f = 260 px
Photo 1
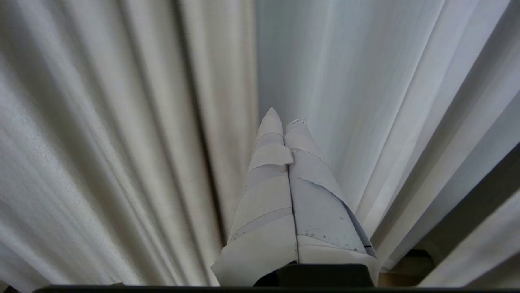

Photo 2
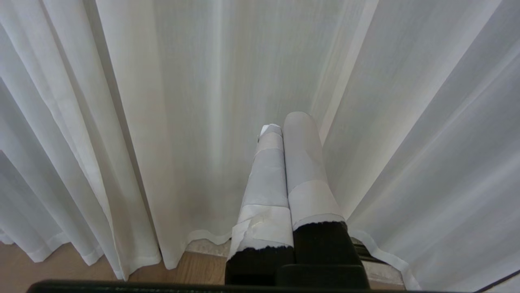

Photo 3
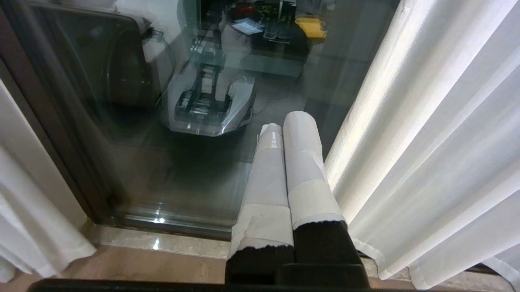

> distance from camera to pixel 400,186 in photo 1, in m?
About 0.647 metres.
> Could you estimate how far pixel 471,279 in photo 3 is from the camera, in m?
About 1.055 metres.
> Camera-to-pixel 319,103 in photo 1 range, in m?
About 0.522 metres.
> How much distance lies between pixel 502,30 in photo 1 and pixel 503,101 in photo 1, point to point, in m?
About 0.130 metres.
